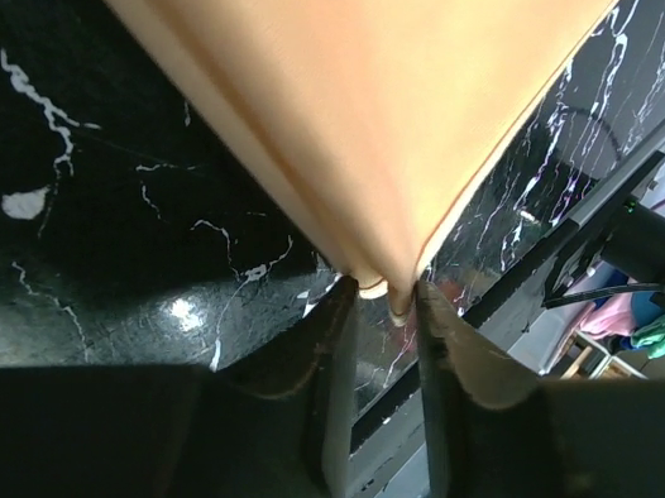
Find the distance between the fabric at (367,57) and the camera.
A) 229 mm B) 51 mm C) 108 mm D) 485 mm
C

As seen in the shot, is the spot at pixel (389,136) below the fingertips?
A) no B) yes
A

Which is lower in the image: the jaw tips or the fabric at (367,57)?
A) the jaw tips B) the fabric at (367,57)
A

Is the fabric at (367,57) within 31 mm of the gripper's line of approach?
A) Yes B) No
B

